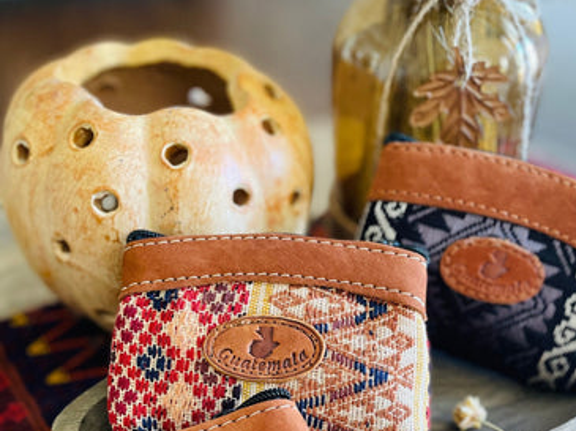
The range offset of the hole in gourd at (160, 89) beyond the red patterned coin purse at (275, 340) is 10.8 cm.
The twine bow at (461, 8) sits 54.3 cm from the camera.
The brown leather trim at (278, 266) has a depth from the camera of 49.5 cm.
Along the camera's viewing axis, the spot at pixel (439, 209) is 54.3 cm out.
